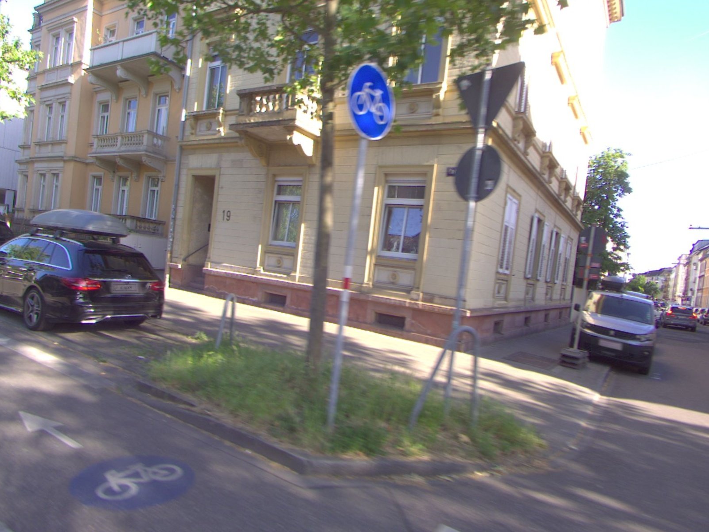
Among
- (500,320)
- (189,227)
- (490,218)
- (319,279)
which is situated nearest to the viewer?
(319,279)

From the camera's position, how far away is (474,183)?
4550 mm

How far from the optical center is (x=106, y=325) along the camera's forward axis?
25.7 ft

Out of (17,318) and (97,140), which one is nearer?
(17,318)

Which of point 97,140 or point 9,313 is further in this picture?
point 97,140

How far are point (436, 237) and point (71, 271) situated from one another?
6.78 metres

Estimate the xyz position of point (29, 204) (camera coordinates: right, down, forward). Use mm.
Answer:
(-19797, -3619, 26833)

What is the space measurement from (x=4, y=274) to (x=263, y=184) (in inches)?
253

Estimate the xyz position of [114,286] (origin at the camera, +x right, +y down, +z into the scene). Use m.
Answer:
(-3.72, 0.30, 6.79)

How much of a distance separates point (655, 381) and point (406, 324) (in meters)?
5.51

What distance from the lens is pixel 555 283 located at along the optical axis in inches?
695

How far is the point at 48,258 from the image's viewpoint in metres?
6.93

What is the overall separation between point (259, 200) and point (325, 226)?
822 centimetres

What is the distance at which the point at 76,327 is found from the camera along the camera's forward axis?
7.24m

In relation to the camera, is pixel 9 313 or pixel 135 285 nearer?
pixel 135 285

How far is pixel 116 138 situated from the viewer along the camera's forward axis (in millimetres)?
21610

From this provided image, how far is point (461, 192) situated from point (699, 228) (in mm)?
38553

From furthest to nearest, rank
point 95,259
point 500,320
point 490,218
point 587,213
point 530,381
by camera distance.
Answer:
point 587,213 > point 500,320 > point 490,218 > point 530,381 > point 95,259

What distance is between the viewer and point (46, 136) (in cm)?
2661

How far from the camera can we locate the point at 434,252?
9.59 m

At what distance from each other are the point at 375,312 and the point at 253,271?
402cm

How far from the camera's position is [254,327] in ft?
29.3

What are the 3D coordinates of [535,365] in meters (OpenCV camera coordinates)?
(3.62, 1.91, 8.69)
